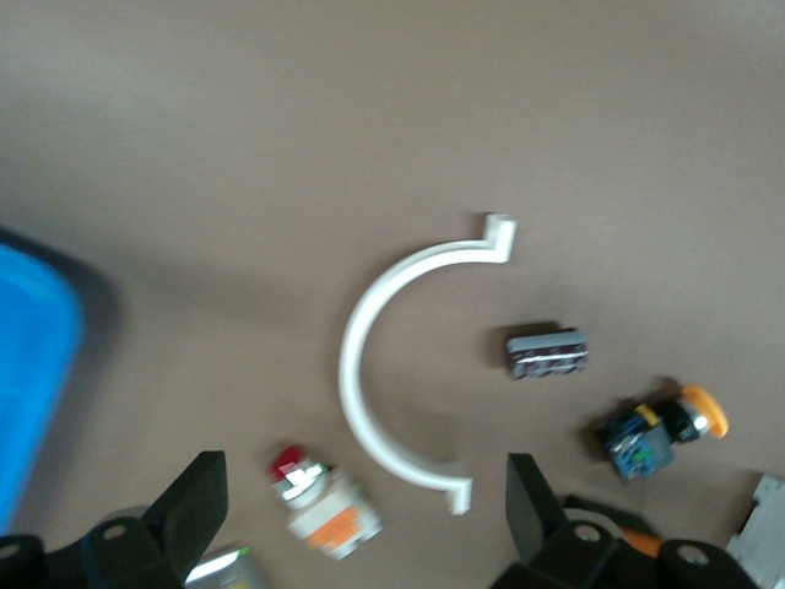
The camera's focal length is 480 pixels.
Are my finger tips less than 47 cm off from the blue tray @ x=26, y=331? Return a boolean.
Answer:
true
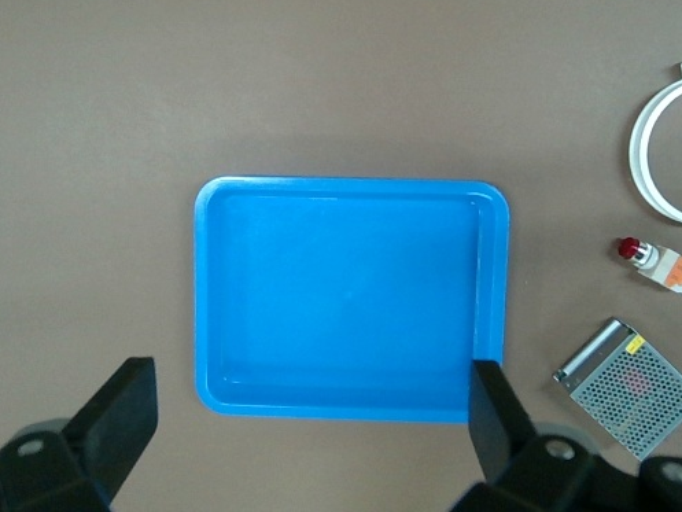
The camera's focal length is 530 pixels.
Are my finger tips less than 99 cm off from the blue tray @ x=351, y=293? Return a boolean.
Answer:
true
